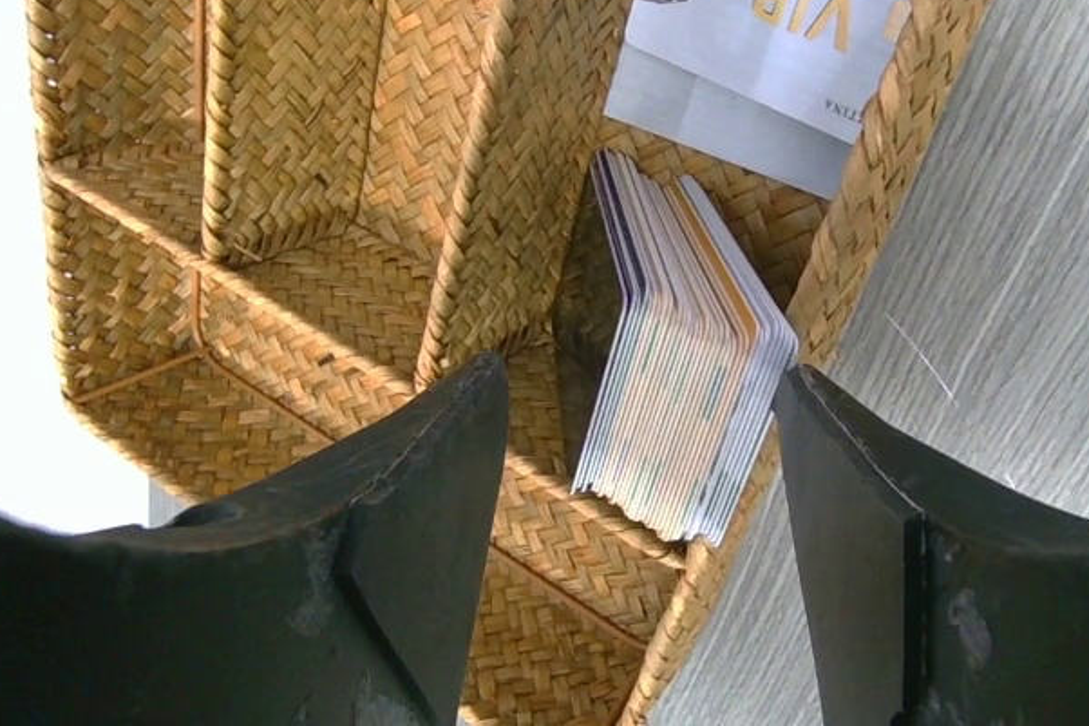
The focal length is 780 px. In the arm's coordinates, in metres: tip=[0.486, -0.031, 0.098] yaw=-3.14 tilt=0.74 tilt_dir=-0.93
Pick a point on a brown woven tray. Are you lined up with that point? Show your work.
Brown woven tray: at (324, 55)
Going straight down, the gripper lands at: (668, 363)
Error right in the image ≈ -0.137 m
Error up in the image ≈ 0.058 m
Image right, in the arm's axes = (cos(yaw), sin(yaw)) = (cos(-3.14), sin(-3.14)) = (-1.000, -0.002)
Image up, in the arm's axes = (-sin(yaw), cos(yaw)) = (0.002, -1.000)
Move = error right × image right + error up × image up = -0.137 × (-1.000, -0.002) + 0.058 × (0.002, -1.000) = (0.137, -0.058) m
Goal = tip + move = (0.486, -0.031) + (0.137, -0.058) = (0.623, -0.089) m
Distance to move = √(0.137² + (-0.058)²) = 0.149 m
Lined up (within 0.02 m)? 0.149 ≥ 0.02, so no
